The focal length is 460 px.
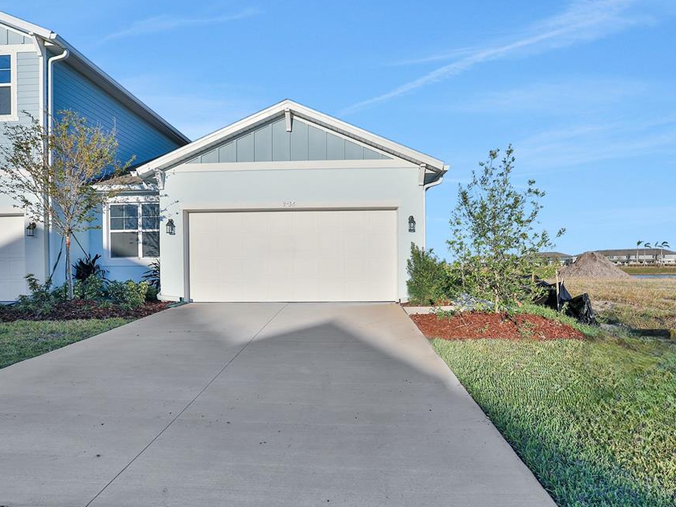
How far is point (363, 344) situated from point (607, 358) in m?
3.09

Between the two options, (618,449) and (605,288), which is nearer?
(618,449)

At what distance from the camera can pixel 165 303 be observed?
1088 cm

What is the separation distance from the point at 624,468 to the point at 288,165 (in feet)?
29.9

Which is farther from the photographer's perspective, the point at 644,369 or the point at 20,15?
the point at 20,15

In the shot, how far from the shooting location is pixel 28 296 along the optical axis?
996cm

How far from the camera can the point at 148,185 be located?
11.6 meters

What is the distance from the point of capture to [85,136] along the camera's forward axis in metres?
9.51

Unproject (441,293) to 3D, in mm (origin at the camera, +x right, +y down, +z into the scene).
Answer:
(2276, 883, 10285)

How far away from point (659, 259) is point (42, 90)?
68.3 m

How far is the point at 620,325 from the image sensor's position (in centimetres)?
901

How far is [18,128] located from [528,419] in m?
12.0

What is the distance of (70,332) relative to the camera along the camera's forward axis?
7.44 meters

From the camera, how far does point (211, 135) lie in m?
10.6

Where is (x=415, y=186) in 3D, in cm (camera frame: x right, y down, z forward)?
(182, -158, 1095)

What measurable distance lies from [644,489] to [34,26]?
13335 mm

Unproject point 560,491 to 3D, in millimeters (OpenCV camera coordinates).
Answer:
(1317, 1410, 2785)

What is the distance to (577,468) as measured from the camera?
303 cm

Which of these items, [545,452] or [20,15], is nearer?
[545,452]

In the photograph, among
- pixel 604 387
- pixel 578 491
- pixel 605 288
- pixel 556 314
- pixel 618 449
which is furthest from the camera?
pixel 605 288

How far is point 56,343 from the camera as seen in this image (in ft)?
21.9

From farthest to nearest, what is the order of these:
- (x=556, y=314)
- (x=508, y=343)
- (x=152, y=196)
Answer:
(x=152, y=196), (x=556, y=314), (x=508, y=343)

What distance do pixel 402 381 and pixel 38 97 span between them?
1093 cm
